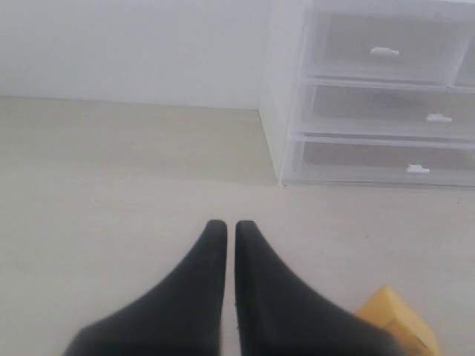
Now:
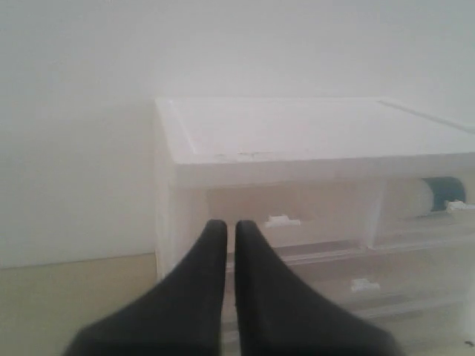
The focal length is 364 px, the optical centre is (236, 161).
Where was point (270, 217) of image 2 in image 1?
[375, 47]
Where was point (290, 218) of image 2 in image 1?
[391, 49]
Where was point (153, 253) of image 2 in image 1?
[256, 105]
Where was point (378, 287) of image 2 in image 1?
[449, 124]
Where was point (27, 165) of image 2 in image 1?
[175, 15]
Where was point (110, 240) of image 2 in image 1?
[227, 88]
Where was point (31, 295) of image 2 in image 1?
[171, 118]
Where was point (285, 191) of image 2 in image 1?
[391, 24]
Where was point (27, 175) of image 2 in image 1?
[174, 23]
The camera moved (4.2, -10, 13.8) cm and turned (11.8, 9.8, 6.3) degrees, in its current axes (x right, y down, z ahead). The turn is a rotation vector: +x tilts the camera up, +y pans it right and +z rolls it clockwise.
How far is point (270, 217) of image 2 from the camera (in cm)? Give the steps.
Same point in image 1: (375, 47)
Lens distortion: small
Corrected for the turn = (375, 47) rotated by (-11.8, -9.8, -6.3) degrees = (295, 119)
Disparity in y = 119 - 217 = -98 px
Pixels from centre = 119 - 161 = -42 px
Depth = (focal length * move down - pixels from centre * move ahead) / disparity = (364 * (-10) - (-42) * 13.8) / (-98) = (-3640 - (-579.6)) / (-98) = -3060.4 / (-98) = 31.2 cm
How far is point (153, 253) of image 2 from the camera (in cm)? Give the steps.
Same point in image 1: (256, 105)
Lens distortion: small
Corrected for the turn = (256, 105) rotated by (-11.8, -9.8, -6.3) degrees = (191, 182)
Disparity in y = 182 - 253 = -71 px
Pixels from centre = 182 - 161 = 21 px
Depth = (focal length * move down - pixels from centre * move ahead) / disparity = (364 * (-10) - 21 * 13.8) / (-71) = (-3640 - 289.8) / (-71) = -3929.8 / (-71) = 55.3 cm
